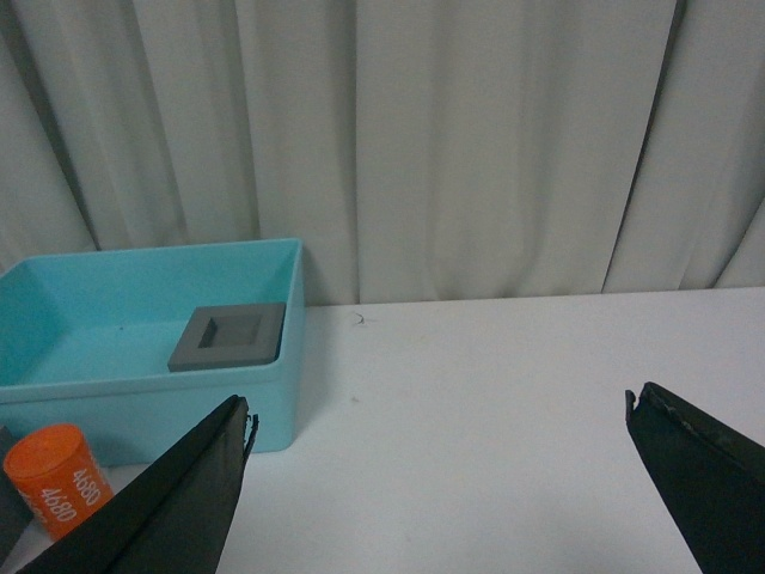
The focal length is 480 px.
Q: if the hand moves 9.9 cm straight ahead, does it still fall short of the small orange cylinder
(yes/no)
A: yes
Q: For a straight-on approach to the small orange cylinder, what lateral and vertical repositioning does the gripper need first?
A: left by 22.7 cm and down by 18.7 cm
